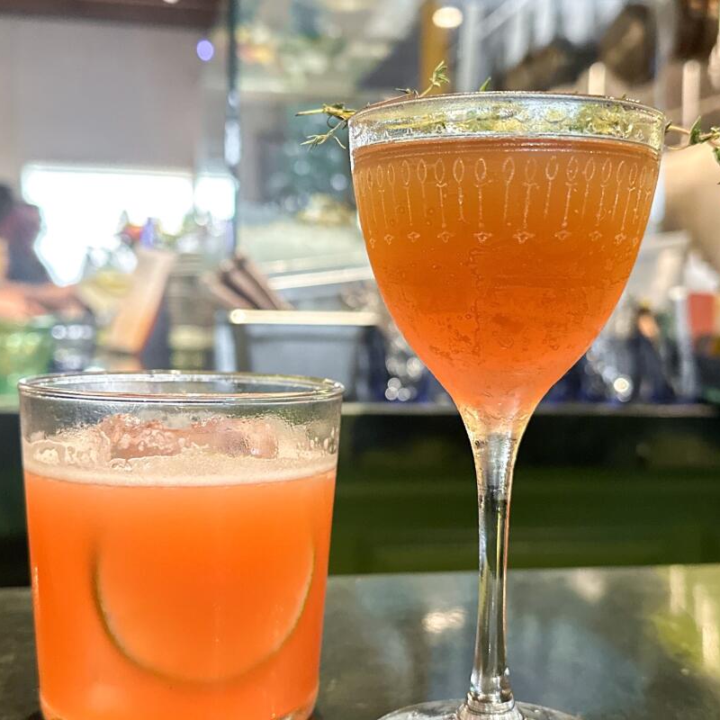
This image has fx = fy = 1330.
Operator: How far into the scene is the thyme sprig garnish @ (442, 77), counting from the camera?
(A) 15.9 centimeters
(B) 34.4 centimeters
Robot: B
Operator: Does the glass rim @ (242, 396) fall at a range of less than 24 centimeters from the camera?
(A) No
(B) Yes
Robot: A
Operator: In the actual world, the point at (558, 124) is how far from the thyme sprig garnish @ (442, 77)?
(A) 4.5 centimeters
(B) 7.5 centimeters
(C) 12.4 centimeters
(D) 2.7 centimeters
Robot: A
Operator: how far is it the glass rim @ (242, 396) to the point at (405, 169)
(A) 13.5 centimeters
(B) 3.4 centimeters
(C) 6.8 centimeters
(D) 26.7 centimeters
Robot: C
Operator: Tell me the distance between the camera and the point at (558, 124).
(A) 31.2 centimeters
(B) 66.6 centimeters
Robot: A
